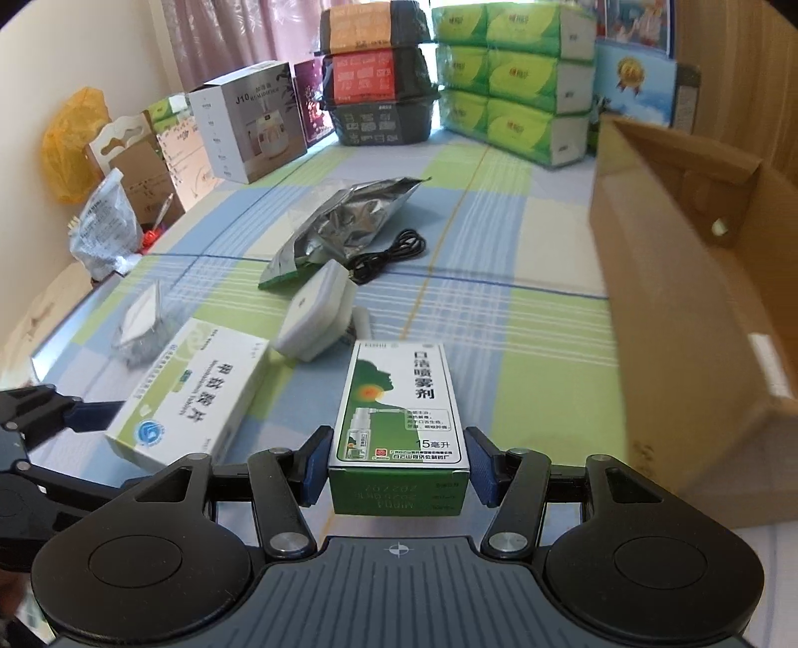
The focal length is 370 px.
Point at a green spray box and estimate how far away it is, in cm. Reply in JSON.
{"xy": [397, 453], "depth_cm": 12.3}
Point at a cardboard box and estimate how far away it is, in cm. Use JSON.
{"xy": [245, 111], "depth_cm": 45.7}
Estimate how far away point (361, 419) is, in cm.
13.6
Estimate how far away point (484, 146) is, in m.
0.54
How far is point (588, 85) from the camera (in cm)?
38.4
